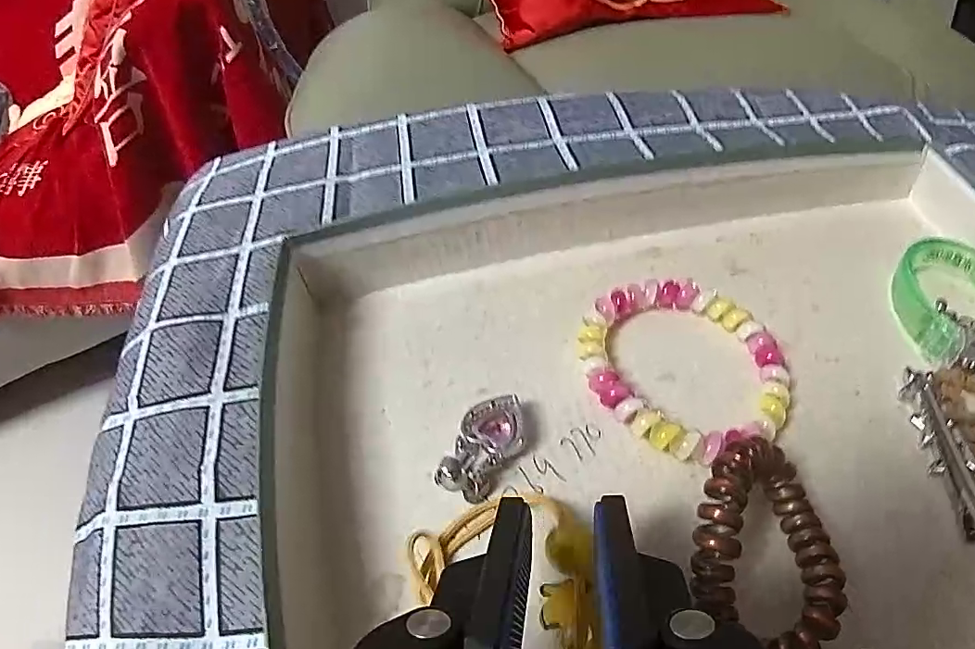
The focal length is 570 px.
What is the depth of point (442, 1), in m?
0.775
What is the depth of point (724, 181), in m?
0.212
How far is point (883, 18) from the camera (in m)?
0.661
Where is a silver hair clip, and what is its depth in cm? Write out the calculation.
Pixel: (489, 438)
Endpoints: (460, 430), (510, 459)
Size in pixels = √((510 − 460)² + (459 − 430)²) = 58 px
Physical size ≈ 1.6 cm
Distance = focal length × physical size / size in pixels = 570 × 1.6 / 58 = 15.7 cm
